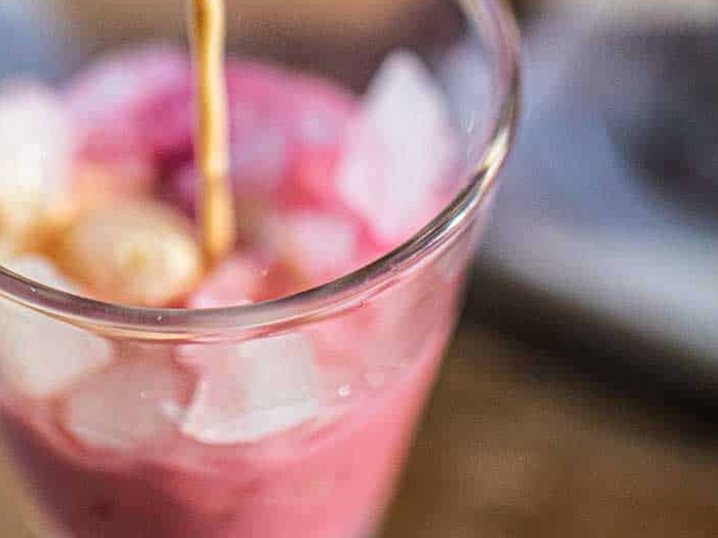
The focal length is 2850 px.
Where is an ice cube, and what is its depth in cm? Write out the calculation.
Position in the image: (399, 152)
Edges: (387, 246), (412, 52)
Apparent span = √((412 - 387)² + (246 - 52)²) = 196 px
True span ≈ 2.7 cm
Depth = focal length · true span / apparent span = 2850 · 2.7 / 196 = 39.3 cm
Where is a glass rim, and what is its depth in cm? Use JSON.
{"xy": [236, 316], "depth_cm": 34.1}
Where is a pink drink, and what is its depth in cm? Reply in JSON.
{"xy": [260, 397], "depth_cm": 35.5}
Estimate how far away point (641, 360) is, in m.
0.465
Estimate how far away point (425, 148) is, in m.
0.394
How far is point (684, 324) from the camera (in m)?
0.462
